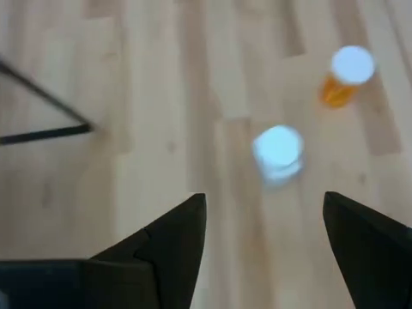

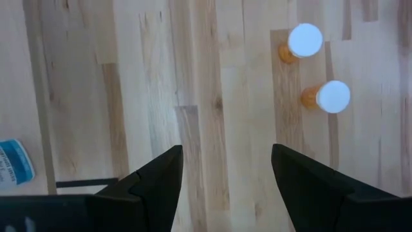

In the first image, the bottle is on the right.
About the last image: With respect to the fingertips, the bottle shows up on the left side of the frame.
